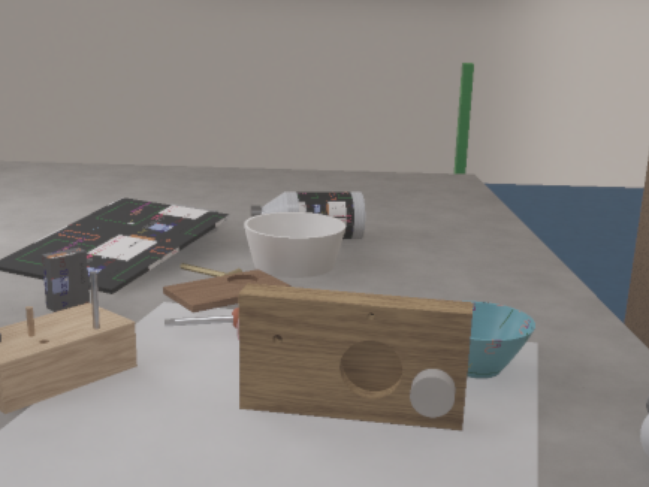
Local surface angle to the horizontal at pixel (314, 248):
77 deg
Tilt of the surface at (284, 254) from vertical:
14 deg
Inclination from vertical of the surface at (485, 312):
25 deg
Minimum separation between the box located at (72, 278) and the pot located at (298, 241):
0.193 metres
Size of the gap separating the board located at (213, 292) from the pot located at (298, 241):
0.011 metres
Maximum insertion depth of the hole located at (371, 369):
0.013 metres
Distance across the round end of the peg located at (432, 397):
0.033 metres
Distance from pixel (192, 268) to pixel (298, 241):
0.133 metres
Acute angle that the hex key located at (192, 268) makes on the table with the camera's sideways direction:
31 deg
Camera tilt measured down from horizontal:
16 deg
